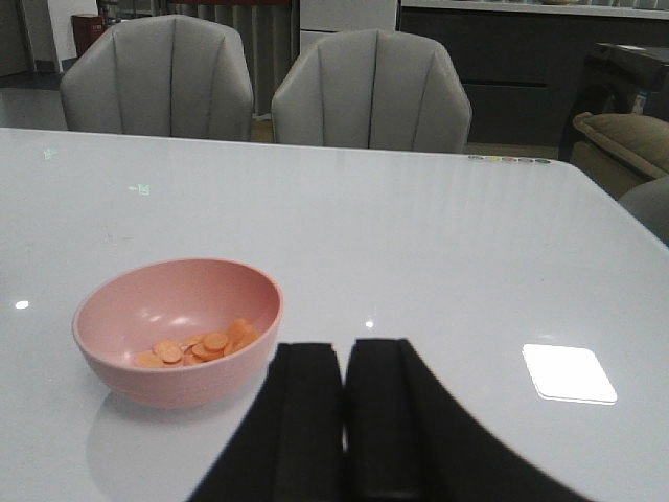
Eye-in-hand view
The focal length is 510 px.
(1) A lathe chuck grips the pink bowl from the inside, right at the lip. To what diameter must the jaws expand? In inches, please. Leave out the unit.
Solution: 5.2
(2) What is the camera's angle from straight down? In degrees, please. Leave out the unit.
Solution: 62
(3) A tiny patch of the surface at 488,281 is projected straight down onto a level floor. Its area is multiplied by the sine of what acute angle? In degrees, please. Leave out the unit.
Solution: 90
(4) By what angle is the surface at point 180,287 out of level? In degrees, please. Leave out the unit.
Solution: 62
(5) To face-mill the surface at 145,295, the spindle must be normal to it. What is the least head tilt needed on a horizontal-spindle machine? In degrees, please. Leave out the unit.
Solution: 26
